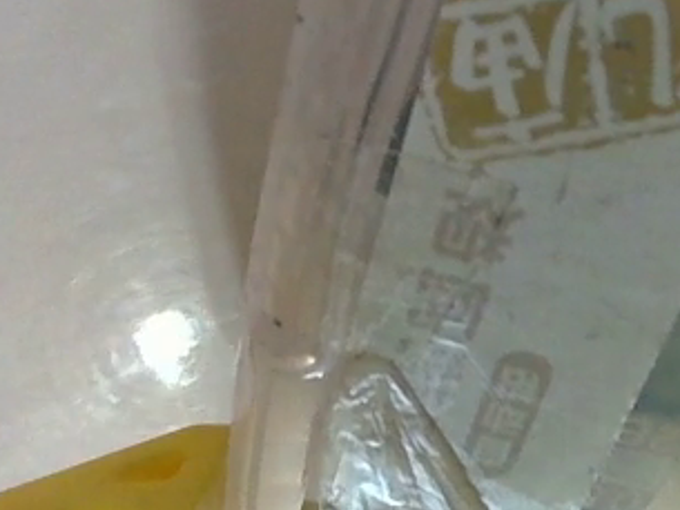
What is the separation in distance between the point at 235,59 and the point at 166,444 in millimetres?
39

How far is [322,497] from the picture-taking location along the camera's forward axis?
8.2 centimetres

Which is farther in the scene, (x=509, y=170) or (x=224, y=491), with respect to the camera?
(x=224, y=491)

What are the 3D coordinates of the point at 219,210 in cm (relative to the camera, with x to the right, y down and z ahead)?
(-1.1, -0.5, 8.7)

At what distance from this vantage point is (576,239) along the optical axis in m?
0.064

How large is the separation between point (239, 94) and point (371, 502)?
0.126 feet

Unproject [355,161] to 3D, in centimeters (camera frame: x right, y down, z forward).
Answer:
(0.1, -0.7, 6.7)

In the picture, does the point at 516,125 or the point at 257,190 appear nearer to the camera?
the point at 516,125

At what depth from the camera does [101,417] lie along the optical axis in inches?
4.20

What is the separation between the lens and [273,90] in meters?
0.078

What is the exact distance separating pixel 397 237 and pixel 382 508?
28mm

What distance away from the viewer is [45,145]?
86 mm

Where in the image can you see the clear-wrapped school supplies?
(618, 70)

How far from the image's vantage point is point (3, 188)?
90 mm

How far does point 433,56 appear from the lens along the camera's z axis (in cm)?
5.9

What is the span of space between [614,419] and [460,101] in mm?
31

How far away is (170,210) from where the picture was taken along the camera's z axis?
88 mm
